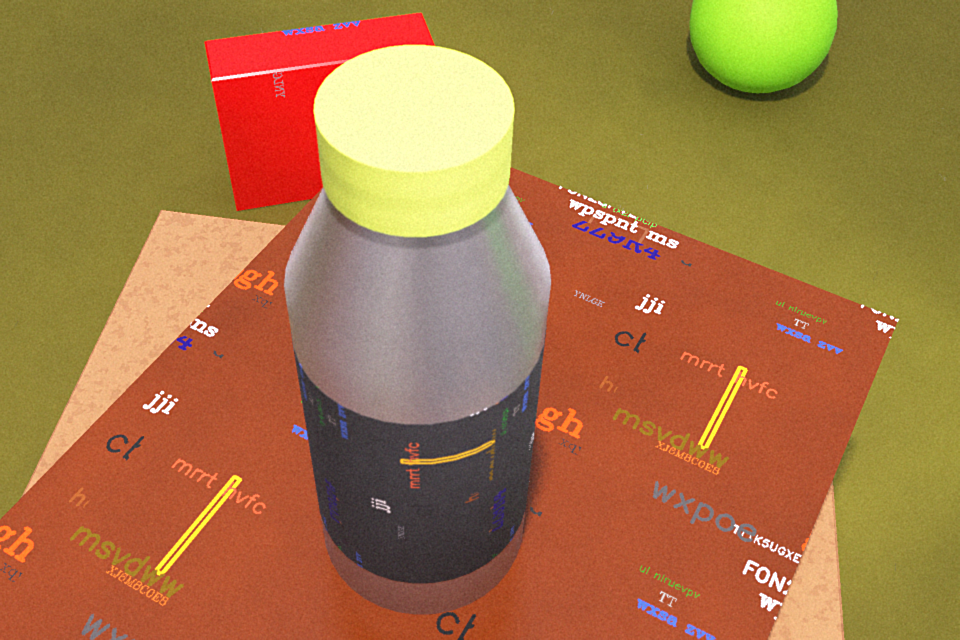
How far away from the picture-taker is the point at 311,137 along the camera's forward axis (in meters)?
0.459

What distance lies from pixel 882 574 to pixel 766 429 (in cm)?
12.8

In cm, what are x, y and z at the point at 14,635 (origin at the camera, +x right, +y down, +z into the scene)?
(-10.1, 6.8, 23.8)

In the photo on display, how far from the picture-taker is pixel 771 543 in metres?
0.258

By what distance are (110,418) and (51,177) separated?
0.825 feet

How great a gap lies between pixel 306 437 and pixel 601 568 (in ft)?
0.260

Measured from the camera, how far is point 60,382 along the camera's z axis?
417 millimetres

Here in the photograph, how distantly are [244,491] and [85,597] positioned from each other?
0.138 feet

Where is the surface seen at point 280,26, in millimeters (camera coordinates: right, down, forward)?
(-103, -152, 568)

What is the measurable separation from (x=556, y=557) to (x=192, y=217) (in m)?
0.165

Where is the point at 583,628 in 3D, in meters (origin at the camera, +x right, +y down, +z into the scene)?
(0.023, 0.068, 0.243)

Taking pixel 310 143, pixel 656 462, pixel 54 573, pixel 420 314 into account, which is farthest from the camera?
pixel 310 143

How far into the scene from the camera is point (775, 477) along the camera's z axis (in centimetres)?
27.0

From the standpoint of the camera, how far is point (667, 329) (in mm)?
300

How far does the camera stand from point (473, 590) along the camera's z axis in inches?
9.53

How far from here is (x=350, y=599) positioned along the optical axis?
246 mm

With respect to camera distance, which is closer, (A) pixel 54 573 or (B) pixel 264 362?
(A) pixel 54 573

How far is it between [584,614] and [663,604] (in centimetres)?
1.8

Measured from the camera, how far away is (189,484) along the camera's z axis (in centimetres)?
26.4

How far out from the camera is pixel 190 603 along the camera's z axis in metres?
0.244

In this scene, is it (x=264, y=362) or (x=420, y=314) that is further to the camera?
(x=264, y=362)

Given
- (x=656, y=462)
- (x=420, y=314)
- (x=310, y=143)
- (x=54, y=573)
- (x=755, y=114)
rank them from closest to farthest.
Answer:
(x=420, y=314)
(x=54, y=573)
(x=656, y=462)
(x=310, y=143)
(x=755, y=114)
